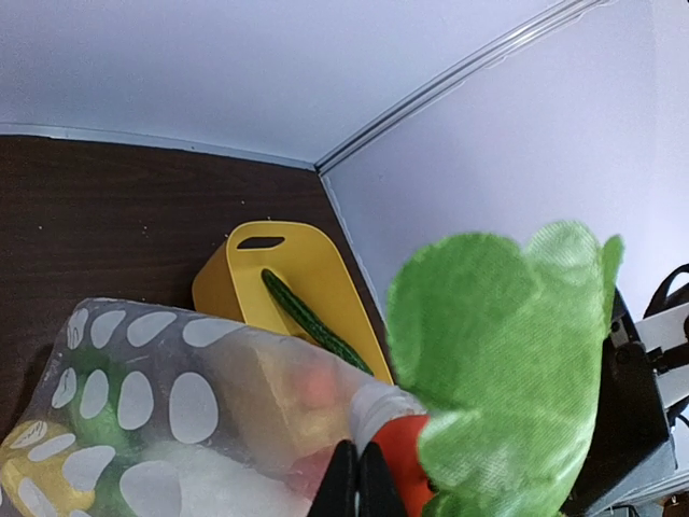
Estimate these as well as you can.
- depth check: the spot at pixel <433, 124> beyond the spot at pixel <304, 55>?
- yep
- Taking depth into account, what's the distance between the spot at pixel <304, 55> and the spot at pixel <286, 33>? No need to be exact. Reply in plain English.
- Around 61 mm.
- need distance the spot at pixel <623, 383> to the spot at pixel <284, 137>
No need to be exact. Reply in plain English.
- 705 mm
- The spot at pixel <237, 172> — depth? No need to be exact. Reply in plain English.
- The spot at pixel <237, 172> sits about 612 mm away.
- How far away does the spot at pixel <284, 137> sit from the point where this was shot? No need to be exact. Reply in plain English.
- Roughly 699 mm from the viewpoint.
